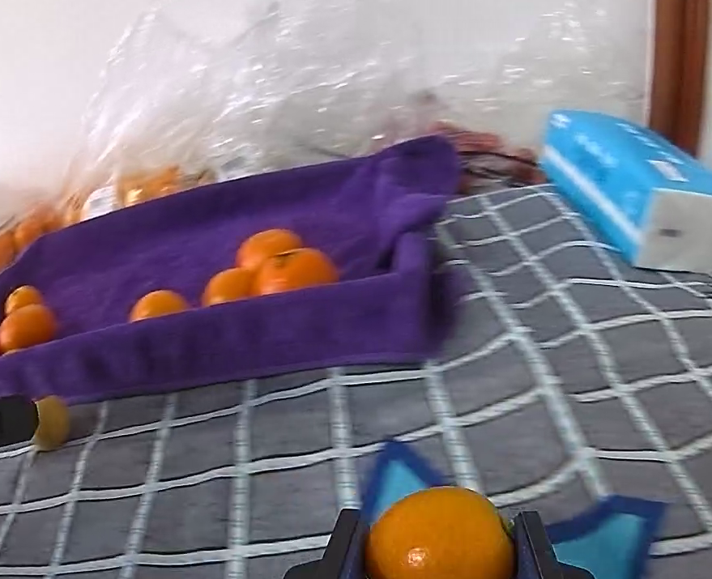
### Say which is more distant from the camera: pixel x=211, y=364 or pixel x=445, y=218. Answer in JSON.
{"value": "pixel x=445, y=218"}

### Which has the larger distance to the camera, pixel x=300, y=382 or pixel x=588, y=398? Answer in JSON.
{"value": "pixel x=300, y=382"}

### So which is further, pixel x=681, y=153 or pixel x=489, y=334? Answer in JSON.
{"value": "pixel x=681, y=153"}

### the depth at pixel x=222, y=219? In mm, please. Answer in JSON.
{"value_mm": 397}

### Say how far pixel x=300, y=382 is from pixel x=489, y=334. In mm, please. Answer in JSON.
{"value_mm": 88}

